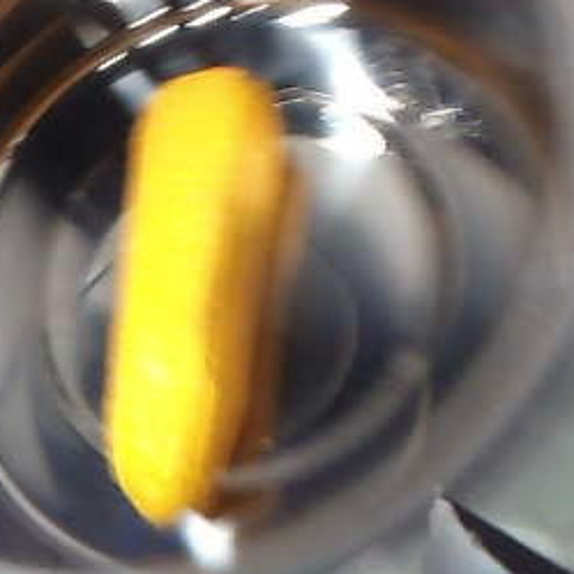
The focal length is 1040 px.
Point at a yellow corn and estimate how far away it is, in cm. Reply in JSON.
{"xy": [208, 162], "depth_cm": 28.7}
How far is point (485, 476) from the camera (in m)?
0.199
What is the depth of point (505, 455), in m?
0.200
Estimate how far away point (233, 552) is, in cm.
20.3
